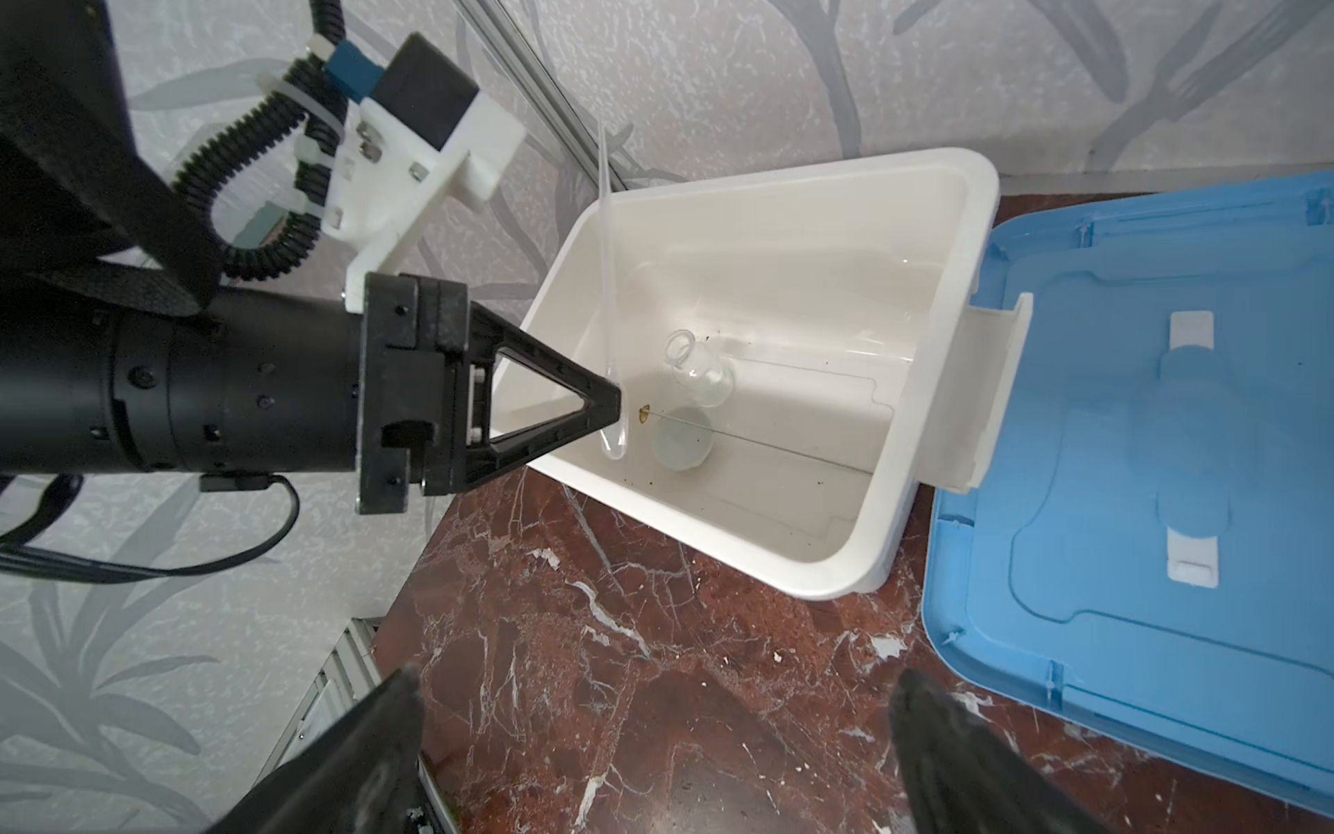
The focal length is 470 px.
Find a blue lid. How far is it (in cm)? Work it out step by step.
Position in the image: (1127, 598)
Edge pixels: (1128, 199), (1128, 742)
Span in the image = 742 − 199 = 543 px
True span ≈ 33.7 cm
Depth = focal length × true span ÷ span in the image = 470 × 33.7 ÷ 543 = 29.2 cm
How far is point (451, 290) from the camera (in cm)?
14.6
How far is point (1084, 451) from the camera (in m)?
0.304
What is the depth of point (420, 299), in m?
0.140
